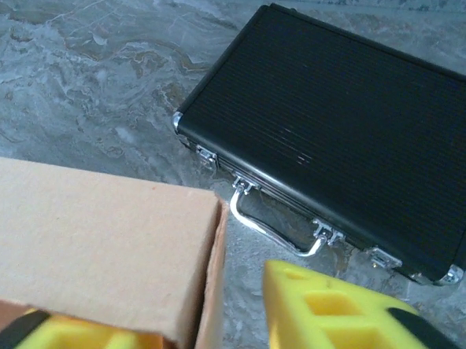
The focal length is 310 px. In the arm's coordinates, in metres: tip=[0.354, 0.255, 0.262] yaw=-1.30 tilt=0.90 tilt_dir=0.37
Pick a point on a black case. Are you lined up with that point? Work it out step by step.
Black case: at (325, 119)
Going straight down, the gripper lands at: (248, 300)
Error right in the image: about 0.090 m
Error up in the image: about 0.161 m
Image right, in the arm's axes = (cos(yaw), sin(yaw)) = (cos(-1.30), sin(-1.30)) = (0.267, -0.964)
Image up, in the arm's axes = (-sin(yaw), cos(yaw)) = (0.964, 0.267)
Move = error right * image right + error up * image up = 0.090 * (0.267, -0.964) + 0.161 * (0.964, 0.267) = (0.179, -0.044) m
New position = tip + move = (0.354, 0.255) + (0.179, -0.044) = (0.533, 0.211) m
Length of the move = sqrt(0.179^2 + (-0.044)^2) = 0.184 m
Lined up (within 0.02 m)? 0.184 >= 0.02, so no
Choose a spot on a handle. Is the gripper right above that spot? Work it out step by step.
Handle: at (242, 187)
Going straight down, the gripper lands at: (248, 300)
Error right in the image: about 0.003 m
Error up in the image: about 0.107 m
Image right, in the arm's axes = (cos(yaw), sin(yaw)) = (cos(-1.30), sin(-1.30)) = (0.267, -0.964)
Image up, in the arm's axes = (-sin(yaw), cos(yaw)) = (0.964, 0.267)
Move = error right * image right + error up * image up = 0.003 * (0.267, -0.964) + 0.107 * (0.964, 0.267) = (0.104, 0.026) m
New position = tip + move = (0.354, 0.255) + (0.104, 0.026) = (0.458, 0.281) m
Length of the move = sqrt(0.104^2 + 0.026^2) = 0.107 m
Lined up (within 0.02 m)? 0.107 >= 0.02, so no
